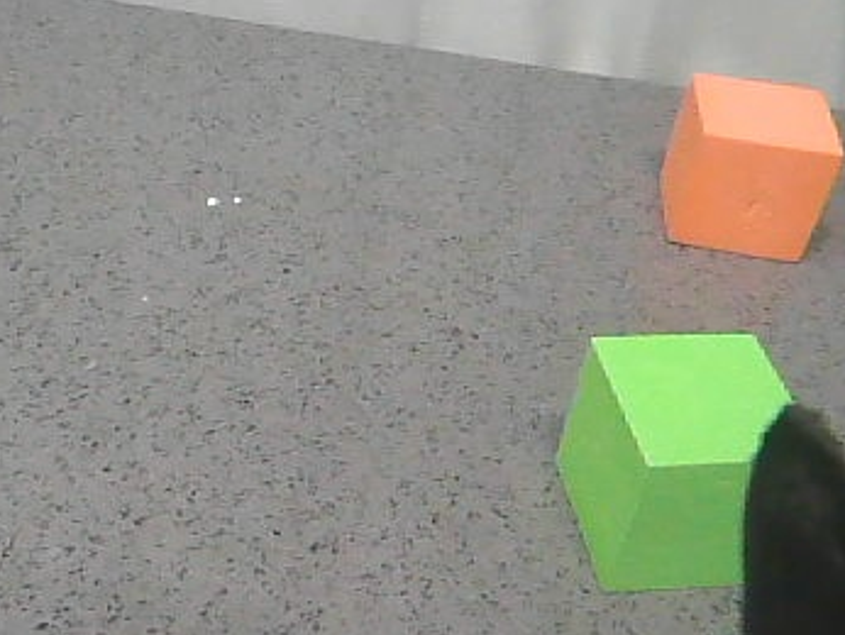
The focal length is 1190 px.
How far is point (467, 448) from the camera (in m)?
0.449
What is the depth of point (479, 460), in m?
0.445
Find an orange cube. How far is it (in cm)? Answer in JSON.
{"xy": [753, 162], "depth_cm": 53.4}
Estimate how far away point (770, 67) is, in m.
0.683
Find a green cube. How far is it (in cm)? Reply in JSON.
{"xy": [670, 413], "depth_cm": 38.4}
